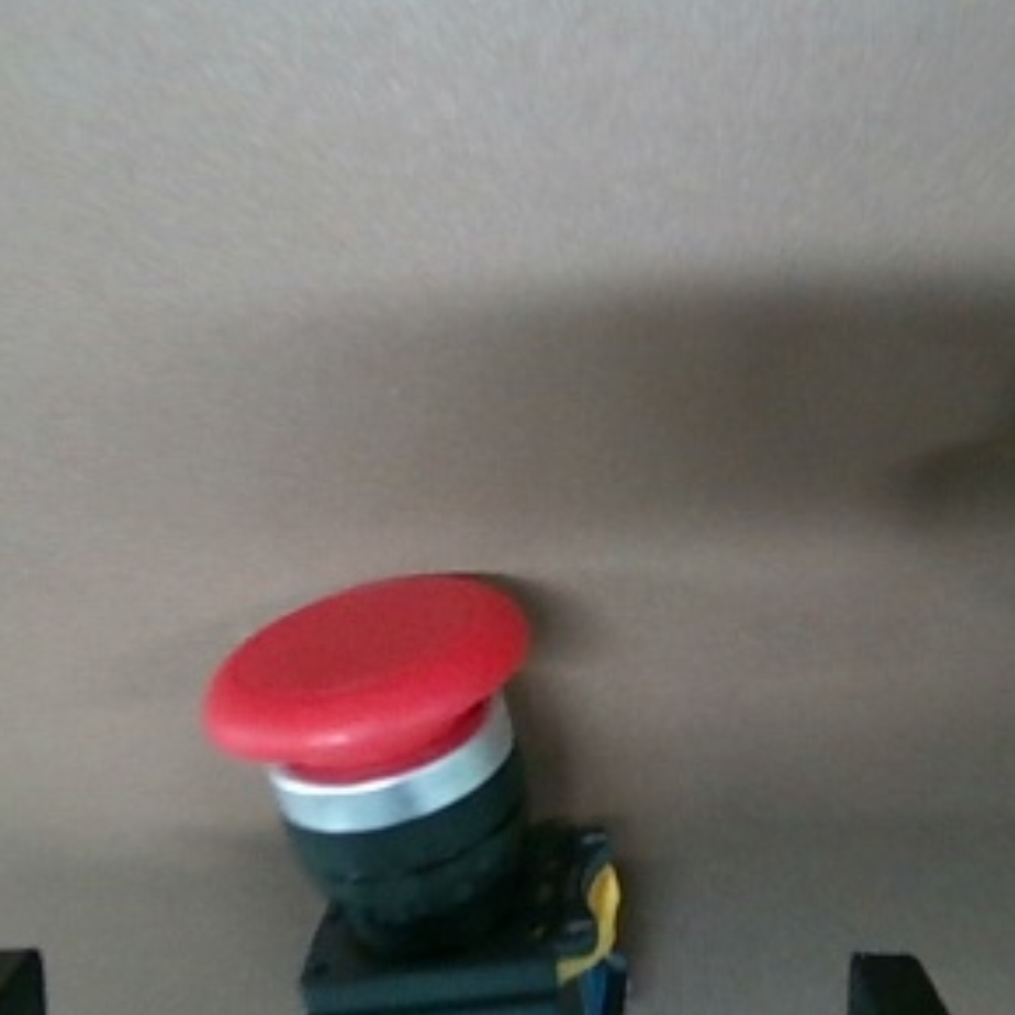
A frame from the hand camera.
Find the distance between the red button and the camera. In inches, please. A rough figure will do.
The red button sits 6 in from the camera.

